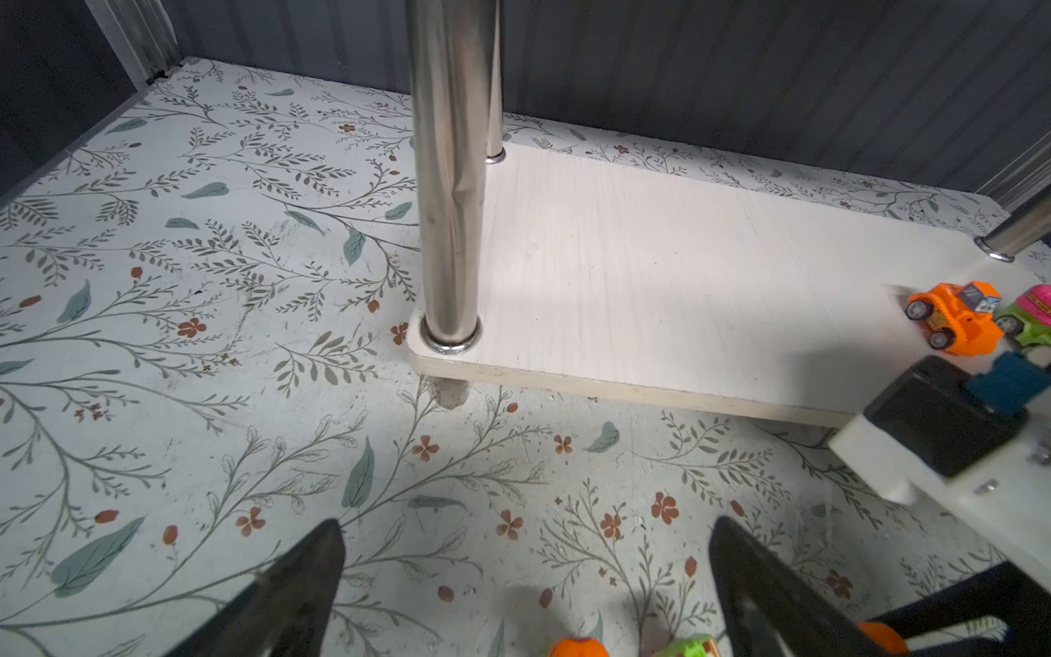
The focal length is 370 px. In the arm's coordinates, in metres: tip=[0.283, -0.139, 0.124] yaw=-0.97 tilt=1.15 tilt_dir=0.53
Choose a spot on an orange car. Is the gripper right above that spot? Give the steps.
Orange car: pixel (954, 311)
Going straight down, the gripper lands at: (485, 594)
Error right in the picture ≈ 0.282 m
Error up in the picture ≈ 0.133 m
Picture right, in the arm's axes = (cos(yaw), sin(yaw)) = (cos(-0.97), sin(-0.97)) = (0.565, -0.825)
Picture up, in the arm's axes = (-sin(yaw), cos(yaw)) = (0.825, 0.565)
Move = error right · picture right + error up · picture up = 0.282 · (0.565, -0.825) + 0.133 · (0.825, 0.565) = (0.269, -0.158) m
New position = tip + move = (0.283, -0.139) + (0.269, -0.158) = (0.552, -0.297) m
Length of the move = √(0.269² + (-0.158)²) = 0.312 m
Lined up (within 0.02 m)? 0.312 ≥ 0.02, so no
